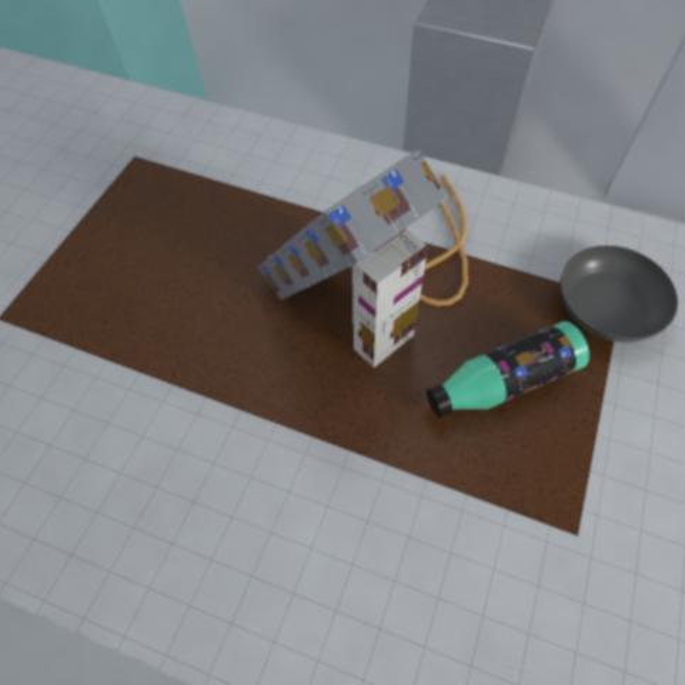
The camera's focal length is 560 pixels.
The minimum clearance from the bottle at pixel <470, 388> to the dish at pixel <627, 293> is 0.02 m.
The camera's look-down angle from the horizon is 60°.
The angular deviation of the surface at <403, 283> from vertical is 0°.
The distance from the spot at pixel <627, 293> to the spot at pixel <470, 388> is 0.25 m.
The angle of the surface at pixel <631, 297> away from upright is 90°.
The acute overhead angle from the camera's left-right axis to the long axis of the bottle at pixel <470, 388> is 23°.
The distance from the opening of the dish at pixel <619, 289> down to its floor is 0.03 m.
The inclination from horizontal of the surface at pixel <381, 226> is 34°.
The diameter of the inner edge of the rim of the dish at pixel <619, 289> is 0.12 m.
